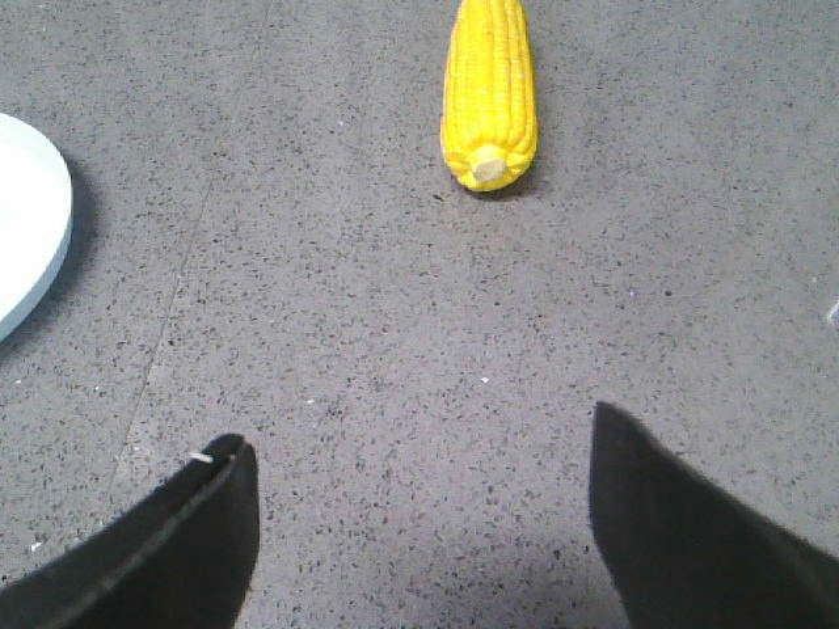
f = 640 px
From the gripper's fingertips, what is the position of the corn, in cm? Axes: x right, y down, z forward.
(3.3, -11.5, 19.8)

